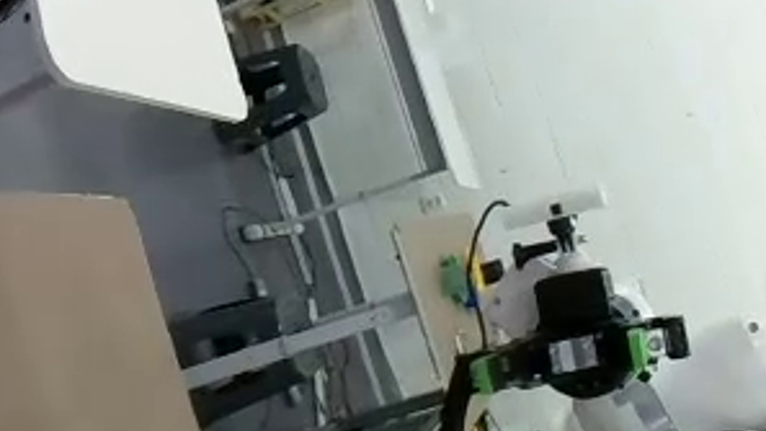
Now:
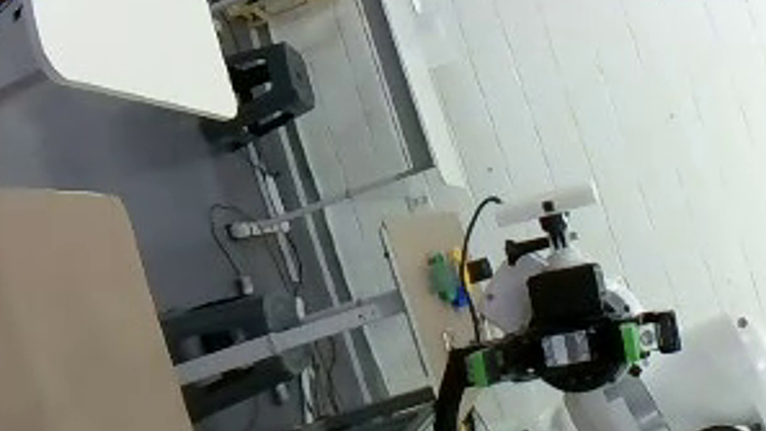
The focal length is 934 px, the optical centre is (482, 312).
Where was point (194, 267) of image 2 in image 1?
[206, 269]
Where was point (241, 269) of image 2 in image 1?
[254, 271]
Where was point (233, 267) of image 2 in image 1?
[246, 269]
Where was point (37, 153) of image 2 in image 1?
[49, 157]
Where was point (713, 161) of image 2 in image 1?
[727, 162]
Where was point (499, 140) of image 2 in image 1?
[512, 141]
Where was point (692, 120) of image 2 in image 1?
[706, 120]
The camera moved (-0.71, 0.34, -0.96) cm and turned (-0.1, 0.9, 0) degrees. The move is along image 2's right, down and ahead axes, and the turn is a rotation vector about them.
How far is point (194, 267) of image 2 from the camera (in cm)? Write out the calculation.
Same point in image 1: (206, 269)
Lens distortion: too large to triangulate
Estimated depth ≈ 352.5 cm
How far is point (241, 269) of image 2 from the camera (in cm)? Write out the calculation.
Same point in image 1: (254, 271)
Lens distortion: small
Without the rotation = (254, 271) rotated by (0.1, -0.9, 0) degrees = (238, 269)
Disparity in x = 238 - 241 = -3 px, too small to triangulate
Estimated depth ≈ 392.3 cm
